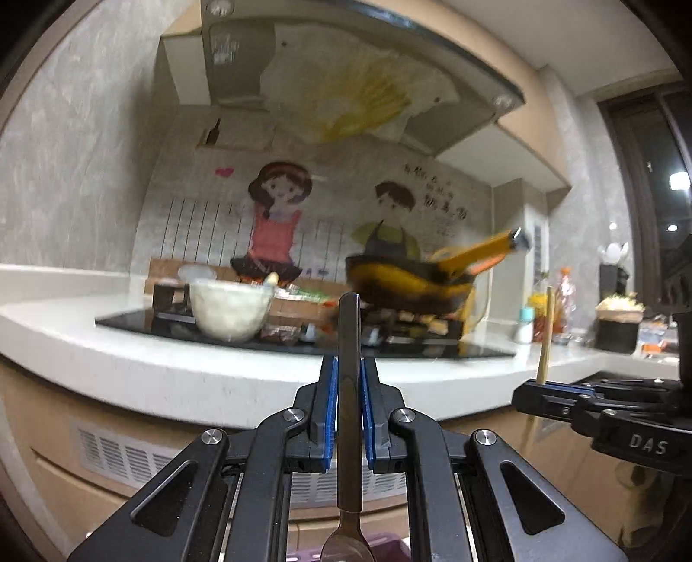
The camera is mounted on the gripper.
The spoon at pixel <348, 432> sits 0.095 m from the camera.
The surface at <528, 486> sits 0.043 m from the camera.
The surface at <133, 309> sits 0.363 m from the camera.
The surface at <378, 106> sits 0.596 m from the camera.
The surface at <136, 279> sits 0.624 m from the camera.
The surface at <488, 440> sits 0.062 m from the camera.
